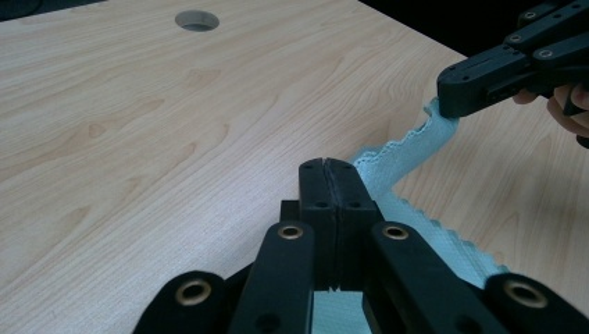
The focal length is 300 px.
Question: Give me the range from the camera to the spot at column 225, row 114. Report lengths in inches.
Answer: 10.4 inches

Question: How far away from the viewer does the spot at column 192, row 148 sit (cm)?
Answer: 23.5 centimetres

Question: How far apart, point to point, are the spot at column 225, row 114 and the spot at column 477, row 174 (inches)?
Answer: 9.2 inches

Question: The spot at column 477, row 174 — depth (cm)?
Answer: 27.4 centimetres

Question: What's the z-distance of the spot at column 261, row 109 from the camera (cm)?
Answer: 27.6 centimetres

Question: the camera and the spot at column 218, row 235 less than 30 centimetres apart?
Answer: Yes

